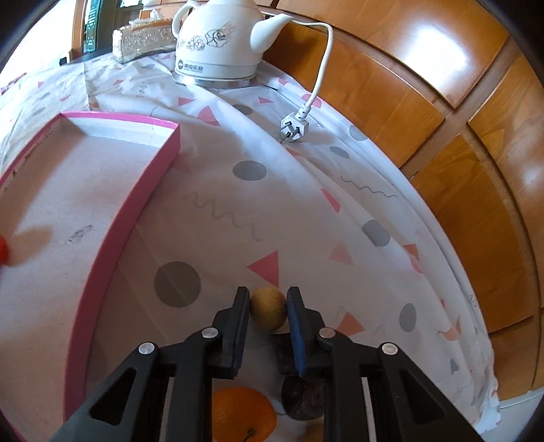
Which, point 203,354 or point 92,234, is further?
point 92,234

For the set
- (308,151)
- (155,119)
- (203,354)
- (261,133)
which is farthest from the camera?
(308,151)

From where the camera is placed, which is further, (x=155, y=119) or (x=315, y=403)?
(x=155, y=119)

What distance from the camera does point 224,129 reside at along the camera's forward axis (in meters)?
0.20

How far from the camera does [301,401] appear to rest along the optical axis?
0.10 meters

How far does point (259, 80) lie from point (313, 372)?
402mm

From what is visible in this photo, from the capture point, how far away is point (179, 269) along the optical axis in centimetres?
12.5

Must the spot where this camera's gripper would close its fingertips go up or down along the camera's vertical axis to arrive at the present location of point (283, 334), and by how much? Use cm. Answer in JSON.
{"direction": "down", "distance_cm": 2.5}

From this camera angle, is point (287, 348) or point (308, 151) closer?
point (287, 348)

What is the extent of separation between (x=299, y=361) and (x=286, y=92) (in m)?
0.36

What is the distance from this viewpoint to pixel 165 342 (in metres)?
0.10

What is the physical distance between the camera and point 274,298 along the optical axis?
11.6 centimetres

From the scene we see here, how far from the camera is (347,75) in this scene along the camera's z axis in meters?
0.23

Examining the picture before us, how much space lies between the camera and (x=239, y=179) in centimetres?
17.4

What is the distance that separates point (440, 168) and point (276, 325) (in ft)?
0.95

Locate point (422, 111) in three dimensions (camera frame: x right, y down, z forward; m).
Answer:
(0.207, -0.169, 0.182)

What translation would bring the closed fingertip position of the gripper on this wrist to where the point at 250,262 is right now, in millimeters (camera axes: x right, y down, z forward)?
(-13, -19, 16)

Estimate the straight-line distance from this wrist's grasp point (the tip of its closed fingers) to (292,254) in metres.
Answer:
0.04

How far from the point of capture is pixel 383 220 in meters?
0.21

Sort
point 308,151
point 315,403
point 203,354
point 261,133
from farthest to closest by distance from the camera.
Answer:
point 308,151 > point 261,133 > point 315,403 > point 203,354

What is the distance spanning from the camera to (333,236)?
6.97 inches

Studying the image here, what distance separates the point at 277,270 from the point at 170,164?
0.12 m

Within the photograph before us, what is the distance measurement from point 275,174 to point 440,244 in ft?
0.83

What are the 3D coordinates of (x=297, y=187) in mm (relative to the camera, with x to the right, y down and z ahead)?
(27, -46, 185)

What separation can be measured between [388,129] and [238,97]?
22.1 cm

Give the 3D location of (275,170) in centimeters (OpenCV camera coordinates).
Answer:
(0.7, -6.3, 18.8)

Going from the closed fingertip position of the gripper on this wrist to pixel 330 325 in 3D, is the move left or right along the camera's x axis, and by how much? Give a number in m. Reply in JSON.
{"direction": "right", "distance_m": 0.047}
